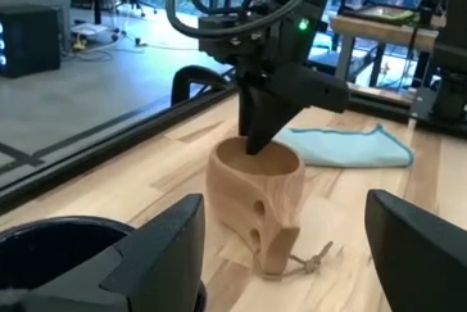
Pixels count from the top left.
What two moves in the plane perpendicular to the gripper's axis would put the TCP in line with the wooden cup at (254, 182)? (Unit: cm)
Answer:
left 0.3 and down 9.8
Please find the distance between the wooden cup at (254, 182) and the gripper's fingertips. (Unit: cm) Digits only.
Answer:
23.7
